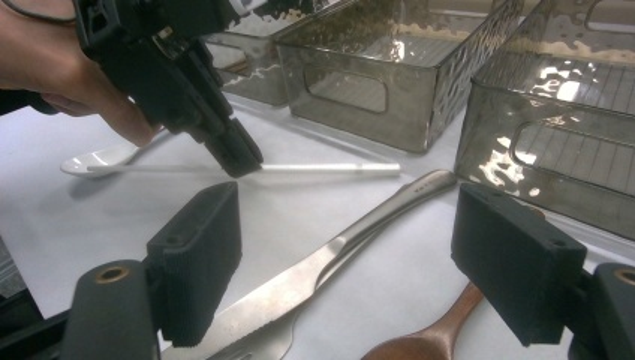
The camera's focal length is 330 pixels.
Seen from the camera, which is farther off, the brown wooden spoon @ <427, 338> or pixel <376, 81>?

pixel <376, 81>

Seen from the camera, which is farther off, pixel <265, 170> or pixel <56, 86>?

pixel <265, 170>

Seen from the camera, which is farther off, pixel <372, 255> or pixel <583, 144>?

pixel <583, 144>

